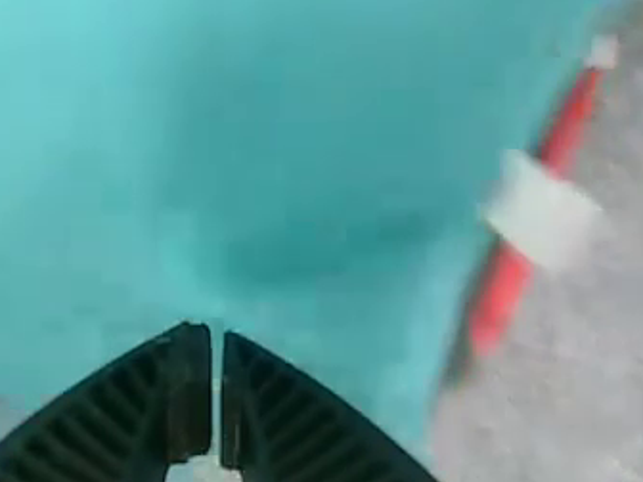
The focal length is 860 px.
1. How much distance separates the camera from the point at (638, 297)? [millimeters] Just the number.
204
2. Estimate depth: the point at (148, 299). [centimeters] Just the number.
18
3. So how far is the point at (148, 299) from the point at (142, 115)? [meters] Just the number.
0.04
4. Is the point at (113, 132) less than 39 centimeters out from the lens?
yes
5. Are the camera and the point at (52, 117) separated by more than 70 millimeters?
yes
